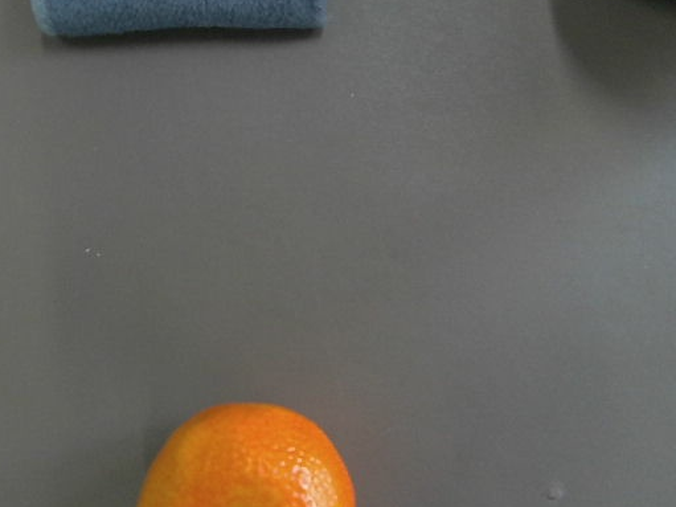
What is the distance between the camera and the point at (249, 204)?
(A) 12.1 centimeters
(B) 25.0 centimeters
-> B
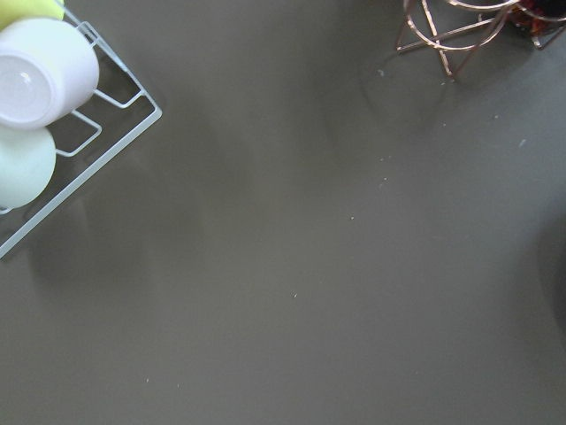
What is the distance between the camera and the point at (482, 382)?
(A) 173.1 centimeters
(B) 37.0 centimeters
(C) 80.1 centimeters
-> B
